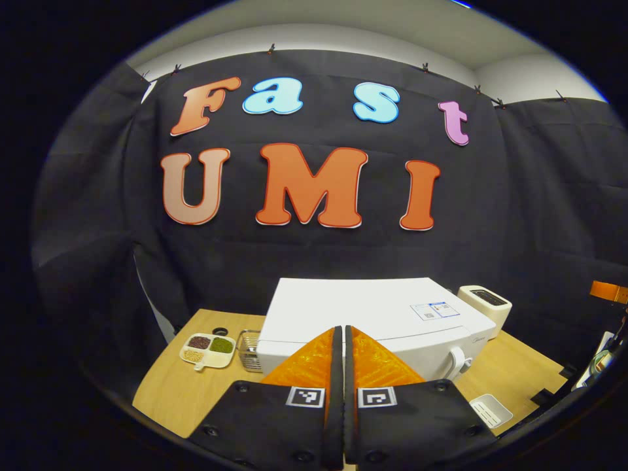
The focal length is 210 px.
1. Of the surface at [418, 325] and the surface at [203, 306], which one is farther from the camera?
The surface at [203, 306]
2. Calculate the distance from the surface at [418, 325] to the surface at [185, 301].
99.0 cm
3. Give me the depth of the surface at [277, 131].
65.2 cm
4. From the camera's viewpoint, is the surface at [226, 234] closer in than the surface at [185, 301]?
Yes
